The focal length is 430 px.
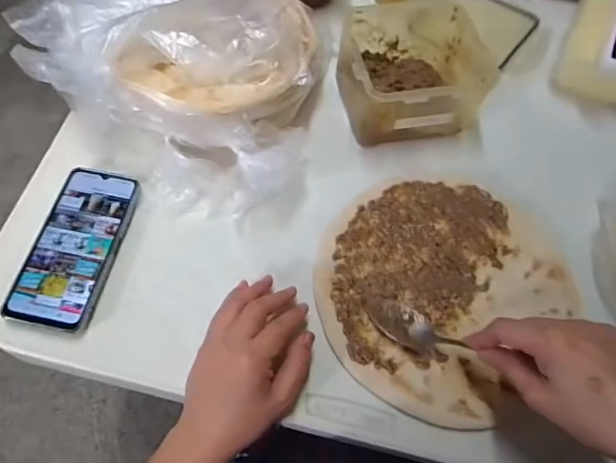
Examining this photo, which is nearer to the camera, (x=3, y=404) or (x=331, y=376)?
(x=331, y=376)

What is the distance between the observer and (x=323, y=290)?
41.5cm

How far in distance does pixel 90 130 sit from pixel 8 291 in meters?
0.20

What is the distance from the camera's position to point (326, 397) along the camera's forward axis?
1.239 feet

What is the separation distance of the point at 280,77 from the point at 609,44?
37.0 centimetres

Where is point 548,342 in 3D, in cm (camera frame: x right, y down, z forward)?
(15.6, 7.2, 29.8)

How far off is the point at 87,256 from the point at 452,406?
0.35 meters

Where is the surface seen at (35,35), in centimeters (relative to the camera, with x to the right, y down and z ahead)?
(-29.3, -21.0, 43.7)

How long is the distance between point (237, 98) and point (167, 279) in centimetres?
19.4

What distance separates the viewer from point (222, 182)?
44.8cm

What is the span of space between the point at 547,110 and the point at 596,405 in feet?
1.34

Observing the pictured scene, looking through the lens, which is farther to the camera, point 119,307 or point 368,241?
point 368,241

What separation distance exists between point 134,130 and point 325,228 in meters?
0.25

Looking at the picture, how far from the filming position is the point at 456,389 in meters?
0.38

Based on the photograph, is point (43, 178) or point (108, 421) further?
point (108, 421)

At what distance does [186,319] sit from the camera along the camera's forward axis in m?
0.40

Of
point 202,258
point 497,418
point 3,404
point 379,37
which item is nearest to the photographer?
point 497,418

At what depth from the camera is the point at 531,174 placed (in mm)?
561

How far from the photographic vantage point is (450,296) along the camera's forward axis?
42.5 cm

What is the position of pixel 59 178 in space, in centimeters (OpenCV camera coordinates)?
(-27.1, -5.7, 44.5)

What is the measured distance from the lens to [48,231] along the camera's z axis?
0.40 m

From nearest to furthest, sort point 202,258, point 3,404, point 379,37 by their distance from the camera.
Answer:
point 202,258 < point 379,37 < point 3,404

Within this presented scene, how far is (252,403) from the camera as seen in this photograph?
0.33m
